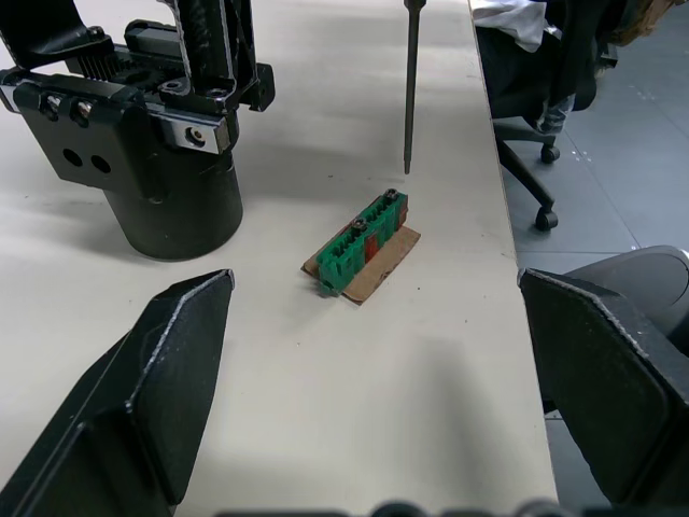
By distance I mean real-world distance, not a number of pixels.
**Question:** From the point at (407, 450), how far is the point at (458, 138)?
**Answer:** ~6.2 in.

**Question:** closer to camera: the point at (586, 295) or the point at (351, 303)?
**Answer:** The point at (586, 295).

**Question:** The point at (215, 313) or the point at (458, 138): which one is nearer the camera?
**Answer:** The point at (215, 313).

**Question:** What's the distance to the point at (407, 450) from the camera position?
**Answer:** ~4.5 in.

**Question:** From this vantage point, how far off is the point at (361, 274)?
**Answer:** ~6.0 in.

**Question:** From where this photo was taken, how far away is the point at (425, 215)?
**Answer:** ~7.0 in.

